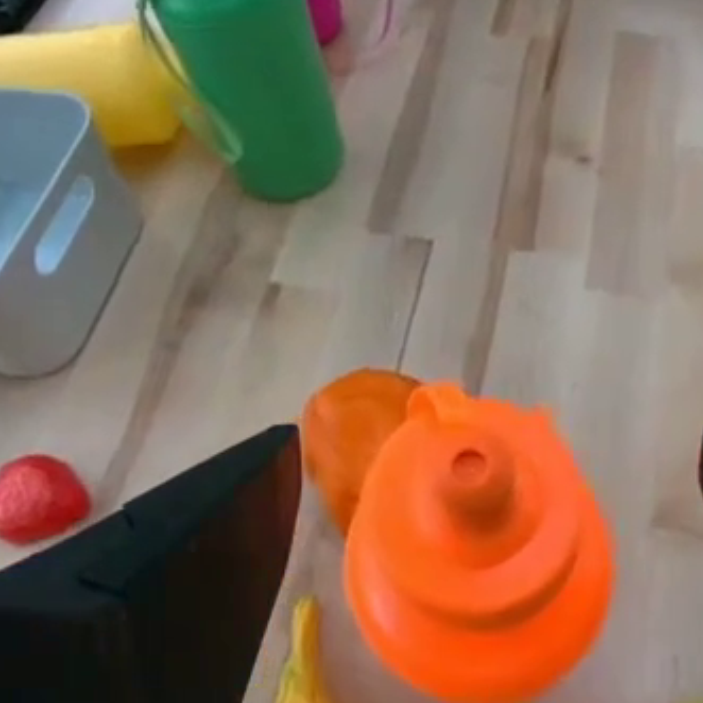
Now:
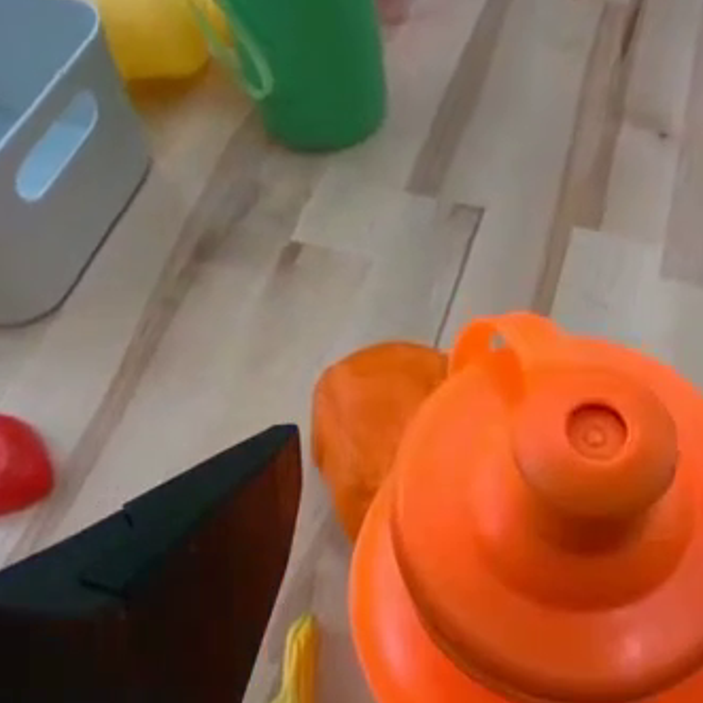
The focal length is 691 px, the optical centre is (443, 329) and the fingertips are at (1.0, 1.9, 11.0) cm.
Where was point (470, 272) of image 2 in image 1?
[424, 298]
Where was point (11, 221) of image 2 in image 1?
[32, 293]
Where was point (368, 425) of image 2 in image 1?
[349, 442]
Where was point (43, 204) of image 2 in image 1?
[56, 275]
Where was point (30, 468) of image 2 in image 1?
[70, 497]
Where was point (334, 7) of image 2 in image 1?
[287, 85]
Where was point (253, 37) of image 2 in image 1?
[221, 113]
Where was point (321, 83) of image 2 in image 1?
[283, 146]
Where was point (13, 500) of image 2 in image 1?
[58, 524]
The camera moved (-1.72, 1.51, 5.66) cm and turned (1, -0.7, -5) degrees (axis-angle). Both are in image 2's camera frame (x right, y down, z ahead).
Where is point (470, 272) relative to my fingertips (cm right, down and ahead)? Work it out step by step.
In image 1: (424, 298)
Lens distortion: small
With the camera's turn undone = (424, 298) rotated by (-1, 0.7, 5) degrees = (435, 309)
Shift in y = 309 − 272 = 37 px
Pixels from centre = 309 − 329 = -20 px
Depth = (focal length × move down − pixels from centre × move ahead) / shift = (691 × 1.51 − (-20) × 5.66) / 37 = (1043.41 − (-113.2)) / 37 = 1156.61 / 37 = 31.3 cm
Right of the camera = (x − centre x) × depth / focal length = (470 − 443) × 31.3 / 691 = 1.2 cm
Down from the camera = (y − centre y) × depth / focal length = (272 − 329) × 31.3 / 691 = -2.6 cm
From the fingertips = (right, down, depth) − fingertips = (1.2, -2.6, 31.3) − (1.0, 1.9, 11.0) = (0.2, -4.5, 20.3) cm
Is that point where the fingertips would close? no
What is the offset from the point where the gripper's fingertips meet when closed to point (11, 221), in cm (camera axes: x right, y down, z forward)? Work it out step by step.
In image 1: (32, 293)
Lens distortion: small
With the camera's turn undone = (32, 293) rotated by (-1, 0.7, 5) degrees = (48, 270)
Shift in y = 270 − 221 = 49 px
Pixels from centre = 270 − 329 = -59 px
Depth = (focal length × move down − pixels from centre × move ahead) / shift = (691 × 1.51 − (-59) × 5.66) / 49 = (1043.41 − (-333.94)) / 49 = 1377.35 / 49 = 28.1 cm
Right of the camera ≈ -17.8 cm
Down from the camera ≈ -4.4 cm
From the fingertips = (right, down, depth) − fingertips = (-17.8, -4.4, 28.1) − (1.0, 1.9, 11.0) = (-18.8, -6.3, 17.1) cm
Is that point where the fingertips would close? no
